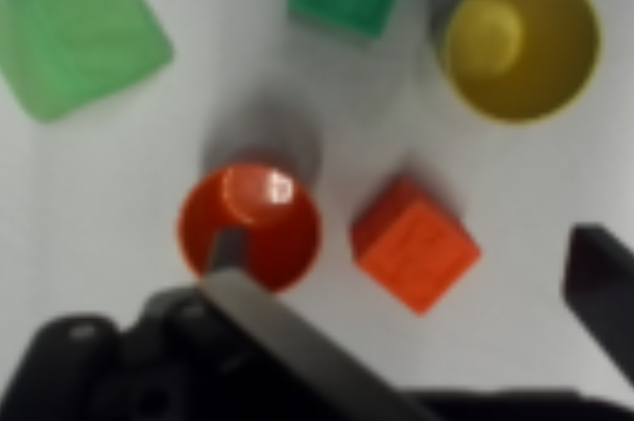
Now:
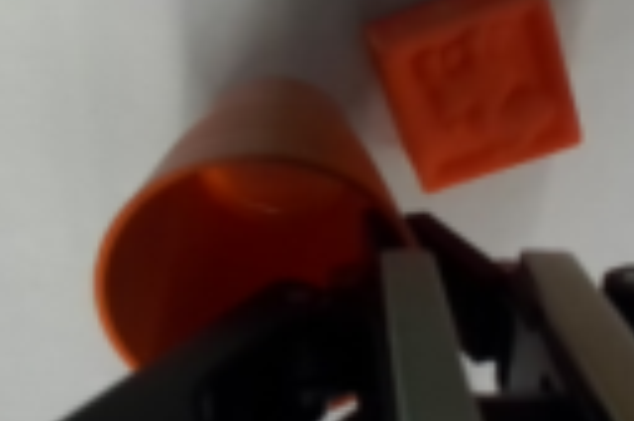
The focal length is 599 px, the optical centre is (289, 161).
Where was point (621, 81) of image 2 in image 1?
[477, 206]
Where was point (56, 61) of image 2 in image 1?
[137, 182]
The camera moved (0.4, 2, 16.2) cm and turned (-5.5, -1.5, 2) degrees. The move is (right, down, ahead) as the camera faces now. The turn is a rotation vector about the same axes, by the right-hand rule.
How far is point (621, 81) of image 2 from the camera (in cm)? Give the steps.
Match in image 1: (477, 206)
Lens distortion: small
With the camera's turn undone = (477, 206) rotated by (5.5, 1.5, -2) degrees = (494, 142)
Parallax in x = 494 − 621 = -127 px
Pixels from centre = 494 − 289 = 205 px
Depth = (focal length × move right − pixels from centre × move ahead) ÷ parallax = (599 × 0.4 − 205 × 16.2) ÷ (-127) = (239.6 − 3321) ÷ (-127) = -3081.4 ÷ (-127) = 24.3 cm
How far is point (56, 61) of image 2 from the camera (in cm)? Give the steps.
Match in image 1: (137, 182)
Lens distortion: small
With the camera's turn undone = (137, 182) rotated by (5.5, 1.5, -2) degrees = (153, 130)
Parallax in x = 153 − 56 = 97 px
Pixels from centre = 153 − 289 = -136 px
Depth = (focal length × move right − pixels from centre × move ahead) ÷ parallax = (599 × 0.4 − (-136) × 16.2) ÷ 97 = (239.6 − (-2203.2)) ÷ 97 = 2442.8 ÷ 97 = 25.2 cm
